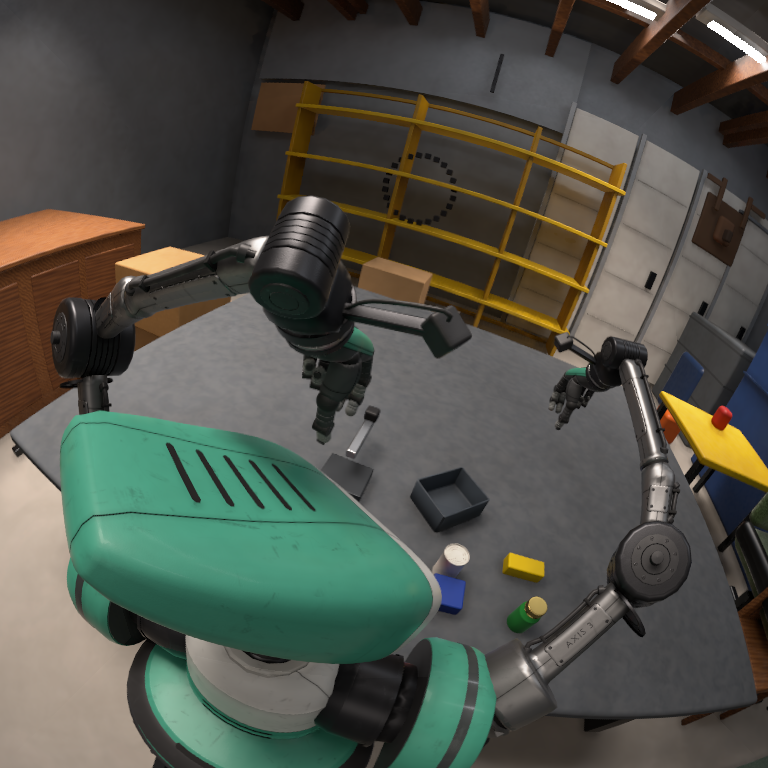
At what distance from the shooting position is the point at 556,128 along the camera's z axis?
3.643 m

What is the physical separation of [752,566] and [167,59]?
6.837m

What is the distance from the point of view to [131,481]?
0.141 meters

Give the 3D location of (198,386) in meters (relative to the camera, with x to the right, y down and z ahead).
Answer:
(-0.647, 0.009, 1.197)

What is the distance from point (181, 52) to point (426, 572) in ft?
18.605

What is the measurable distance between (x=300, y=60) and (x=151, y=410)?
5.699m

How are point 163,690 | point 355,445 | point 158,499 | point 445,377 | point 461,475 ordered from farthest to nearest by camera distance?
point 445,377 → point 461,475 → point 355,445 → point 163,690 → point 158,499

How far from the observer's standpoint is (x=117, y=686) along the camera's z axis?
30.81 inches

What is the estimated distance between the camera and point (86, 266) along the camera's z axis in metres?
1.743

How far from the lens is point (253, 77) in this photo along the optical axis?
4313mm

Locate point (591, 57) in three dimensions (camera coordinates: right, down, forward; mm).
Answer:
(2756, -4337, 3059)

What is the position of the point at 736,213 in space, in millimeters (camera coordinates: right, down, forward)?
(4798, -2321, 3083)

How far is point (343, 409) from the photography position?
1295 millimetres

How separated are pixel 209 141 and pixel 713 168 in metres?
7.302

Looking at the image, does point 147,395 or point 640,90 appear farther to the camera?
point 640,90

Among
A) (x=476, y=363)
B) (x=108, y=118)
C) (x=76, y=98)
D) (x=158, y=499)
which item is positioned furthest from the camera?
(x=108, y=118)

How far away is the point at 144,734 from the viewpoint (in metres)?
0.224

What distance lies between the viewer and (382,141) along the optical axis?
14.715 ft

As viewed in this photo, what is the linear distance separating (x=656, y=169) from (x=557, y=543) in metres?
4.993

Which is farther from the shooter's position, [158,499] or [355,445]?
[355,445]

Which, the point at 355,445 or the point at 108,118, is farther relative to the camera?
the point at 108,118

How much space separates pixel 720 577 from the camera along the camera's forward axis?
0.889 meters

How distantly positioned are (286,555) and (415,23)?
582.0cm
